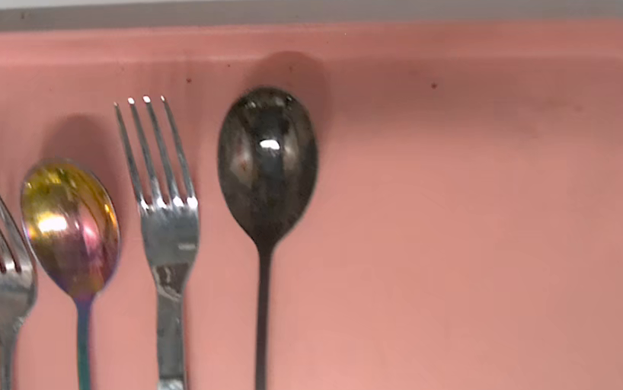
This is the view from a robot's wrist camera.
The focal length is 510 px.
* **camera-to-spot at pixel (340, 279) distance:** 0.204 meters
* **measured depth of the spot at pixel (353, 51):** 0.208 meters
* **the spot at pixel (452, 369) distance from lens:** 0.202 meters
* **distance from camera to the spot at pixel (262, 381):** 0.201 meters
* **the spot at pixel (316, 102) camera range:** 0.208 meters
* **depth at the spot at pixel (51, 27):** 0.213 meters
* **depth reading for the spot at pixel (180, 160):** 0.204 meters
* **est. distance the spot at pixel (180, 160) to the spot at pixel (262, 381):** 0.090 meters
